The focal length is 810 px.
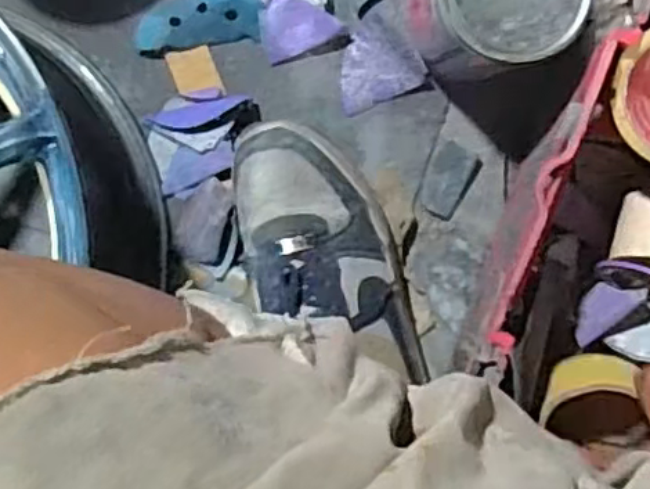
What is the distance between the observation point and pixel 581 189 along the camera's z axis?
0.62 m

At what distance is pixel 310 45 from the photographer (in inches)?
25.10

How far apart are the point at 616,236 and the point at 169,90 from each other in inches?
14.21

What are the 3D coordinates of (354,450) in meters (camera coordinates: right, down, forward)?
(0.010, 0.071, 0.297)

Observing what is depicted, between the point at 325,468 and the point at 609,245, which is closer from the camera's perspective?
the point at 325,468

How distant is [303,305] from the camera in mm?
585

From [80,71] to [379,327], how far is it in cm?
31.0

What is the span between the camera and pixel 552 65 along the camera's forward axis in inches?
27.70

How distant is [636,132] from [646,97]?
0.03 m

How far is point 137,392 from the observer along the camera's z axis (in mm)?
264

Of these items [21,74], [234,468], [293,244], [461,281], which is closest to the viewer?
[234,468]

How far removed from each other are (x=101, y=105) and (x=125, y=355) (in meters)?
0.41

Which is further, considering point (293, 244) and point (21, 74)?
point (293, 244)

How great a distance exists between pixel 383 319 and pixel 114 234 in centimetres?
20.8

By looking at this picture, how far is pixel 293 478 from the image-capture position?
0.27m

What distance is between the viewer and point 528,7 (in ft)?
1.71

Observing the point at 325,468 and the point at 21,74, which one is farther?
the point at 21,74

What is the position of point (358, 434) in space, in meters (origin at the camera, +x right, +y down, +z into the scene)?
(0.012, 0.066, 0.303)

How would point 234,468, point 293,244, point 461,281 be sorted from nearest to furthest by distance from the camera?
point 234,468 < point 293,244 < point 461,281

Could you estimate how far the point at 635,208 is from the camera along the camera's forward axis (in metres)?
0.59

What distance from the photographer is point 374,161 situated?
0.65 m

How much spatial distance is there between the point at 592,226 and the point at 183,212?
316mm

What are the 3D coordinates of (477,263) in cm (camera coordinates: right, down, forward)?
(12.3, 1.4, 67.1)
